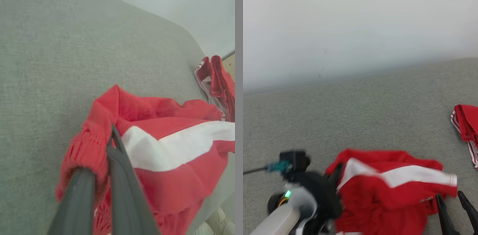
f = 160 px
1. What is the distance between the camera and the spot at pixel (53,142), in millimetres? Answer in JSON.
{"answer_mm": 140}
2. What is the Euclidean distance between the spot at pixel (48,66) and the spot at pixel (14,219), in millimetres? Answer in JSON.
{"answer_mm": 143}
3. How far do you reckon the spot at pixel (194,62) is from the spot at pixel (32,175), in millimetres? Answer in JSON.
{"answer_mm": 444}
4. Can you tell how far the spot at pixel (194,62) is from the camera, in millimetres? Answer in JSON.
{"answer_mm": 426}
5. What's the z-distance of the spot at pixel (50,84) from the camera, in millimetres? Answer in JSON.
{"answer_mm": 157}
